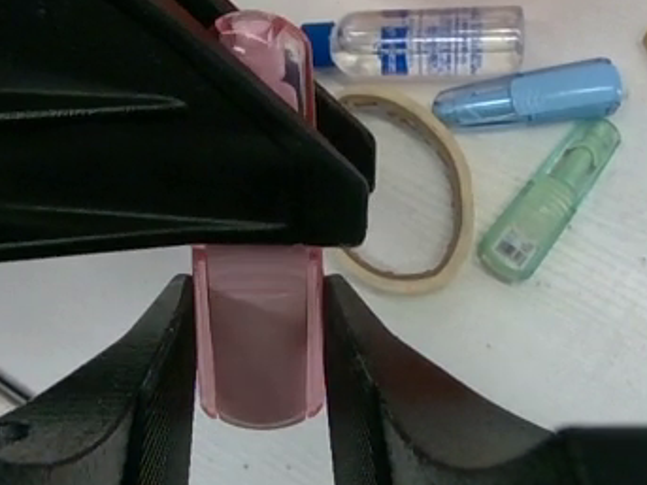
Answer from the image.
Input: how far till the fingertips are even with the blue marker
Reply in plain English.
Output: 17 cm ahead.
Input: Based on this wrist cam shot, is the blue marker left of where the TCP is now? Return a boolean.
Output: False
